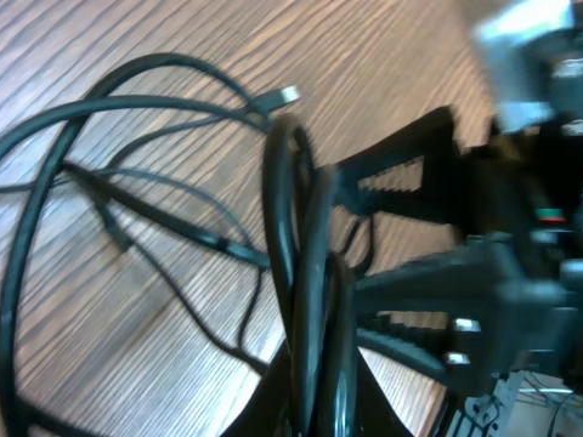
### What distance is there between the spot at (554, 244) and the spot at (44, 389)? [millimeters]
Just about 273 millimetres.

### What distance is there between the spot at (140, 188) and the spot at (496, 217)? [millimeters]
Just about 226 millimetres.

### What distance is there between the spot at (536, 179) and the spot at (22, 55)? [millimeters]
Just about 291 millimetres.

